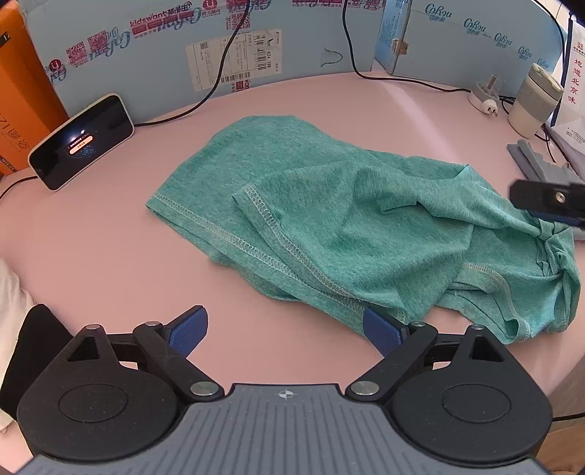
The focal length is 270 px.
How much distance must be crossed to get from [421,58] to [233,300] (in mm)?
485

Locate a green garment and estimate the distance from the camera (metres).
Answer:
[329,227], 0.231 metres

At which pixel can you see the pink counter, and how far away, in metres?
(91, 256), 0.231 metres

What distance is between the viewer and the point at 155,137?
1.002 ft

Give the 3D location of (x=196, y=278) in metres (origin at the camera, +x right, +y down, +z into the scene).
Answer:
(-0.075, 0.029, 0.224)

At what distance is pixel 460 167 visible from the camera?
0.270 metres

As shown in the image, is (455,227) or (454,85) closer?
(455,227)

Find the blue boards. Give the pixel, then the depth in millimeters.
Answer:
(329, 37), 308 millimeters

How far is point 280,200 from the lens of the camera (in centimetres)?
23.1

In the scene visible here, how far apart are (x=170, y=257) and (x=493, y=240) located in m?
0.325

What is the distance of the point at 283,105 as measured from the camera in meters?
0.329

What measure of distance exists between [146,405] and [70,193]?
34.4 cm

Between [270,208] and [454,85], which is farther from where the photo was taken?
[454,85]

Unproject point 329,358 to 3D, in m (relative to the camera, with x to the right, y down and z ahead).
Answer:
(0.035, 0.088, 0.195)

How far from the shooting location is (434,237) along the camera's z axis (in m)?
0.231

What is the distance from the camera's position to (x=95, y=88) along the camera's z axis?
23.6 centimetres

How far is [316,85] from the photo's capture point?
35.4cm

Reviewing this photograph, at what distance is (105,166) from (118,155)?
23 mm

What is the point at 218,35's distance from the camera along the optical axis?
0.847 ft

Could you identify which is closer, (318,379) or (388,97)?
(318,379)

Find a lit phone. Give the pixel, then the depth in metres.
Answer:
[82, 141], 0.261 metres
